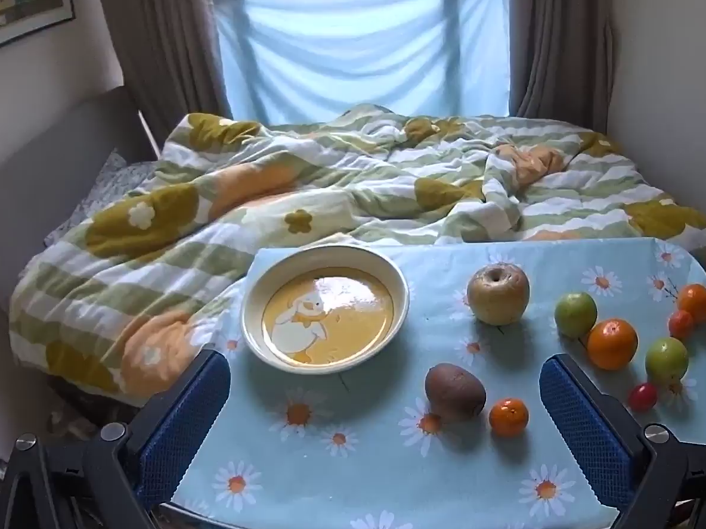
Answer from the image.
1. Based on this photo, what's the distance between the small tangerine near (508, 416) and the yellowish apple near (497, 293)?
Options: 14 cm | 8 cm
14 cm
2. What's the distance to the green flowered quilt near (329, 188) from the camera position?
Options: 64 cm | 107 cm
107 cm
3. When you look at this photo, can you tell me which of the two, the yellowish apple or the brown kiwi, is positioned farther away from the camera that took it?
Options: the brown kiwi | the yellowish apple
the yellowish apple
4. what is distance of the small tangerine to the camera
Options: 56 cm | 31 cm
31 cm
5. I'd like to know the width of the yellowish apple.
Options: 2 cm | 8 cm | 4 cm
8 cm
